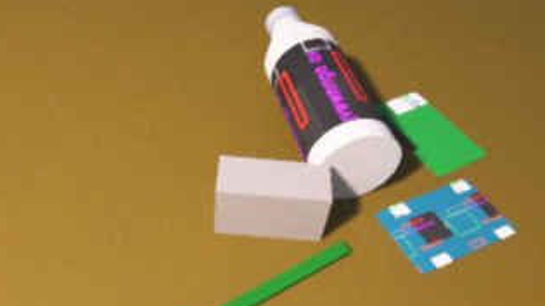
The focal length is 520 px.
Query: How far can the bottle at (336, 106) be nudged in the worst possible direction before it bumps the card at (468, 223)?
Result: 1.7 cm
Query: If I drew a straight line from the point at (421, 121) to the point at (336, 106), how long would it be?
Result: 12.2 cm
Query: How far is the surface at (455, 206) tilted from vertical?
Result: 90°
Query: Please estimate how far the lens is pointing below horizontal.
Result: 45°
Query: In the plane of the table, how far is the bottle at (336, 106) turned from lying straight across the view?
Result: 74°
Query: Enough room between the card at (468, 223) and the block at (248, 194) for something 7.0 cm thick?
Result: no
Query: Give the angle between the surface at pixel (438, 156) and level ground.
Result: 0°
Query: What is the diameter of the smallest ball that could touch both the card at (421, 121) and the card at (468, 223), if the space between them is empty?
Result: 0.9 cm
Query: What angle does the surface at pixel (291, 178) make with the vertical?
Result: 90°
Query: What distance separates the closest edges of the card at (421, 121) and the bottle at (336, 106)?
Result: 3.0 cm
